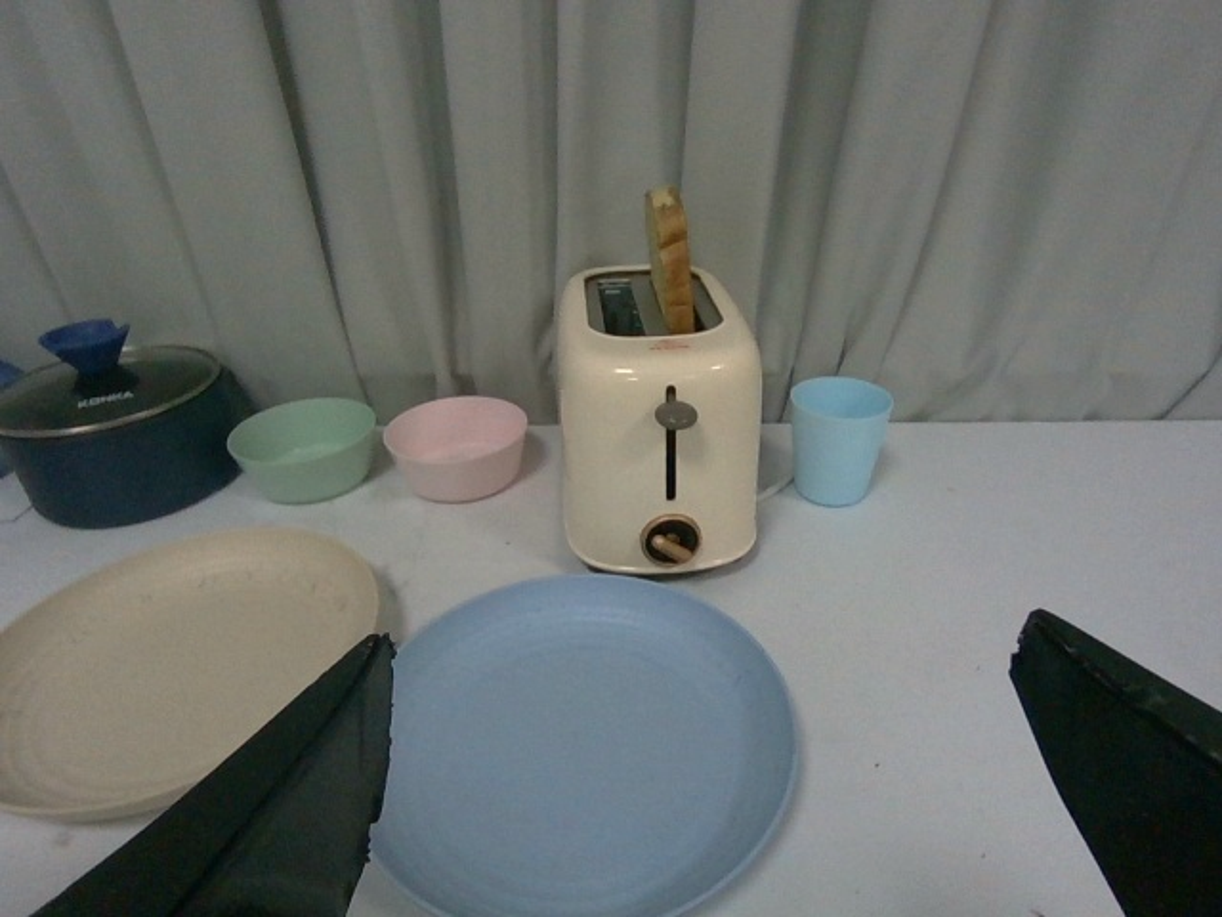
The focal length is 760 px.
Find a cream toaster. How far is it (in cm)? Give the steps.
Position in the image: (659, 405)
Edge pixels: (560, 420), (758, 420)
Size in the image = 758 − 560 = 198 px
Physical size ≈ 12.5 cm
Distance = focal length × physical size / size in the image = 760 × 12.5 / 198 = 48.0 cm
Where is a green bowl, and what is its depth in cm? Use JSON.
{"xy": [308, 469], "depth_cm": 59.3}
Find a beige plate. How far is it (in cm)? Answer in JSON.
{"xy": [138, 677], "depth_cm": 44.6}
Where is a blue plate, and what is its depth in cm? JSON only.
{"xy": [596, 736], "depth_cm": 40.0}
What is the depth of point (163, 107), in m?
0.54
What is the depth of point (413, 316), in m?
0.65
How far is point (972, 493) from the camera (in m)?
0.61
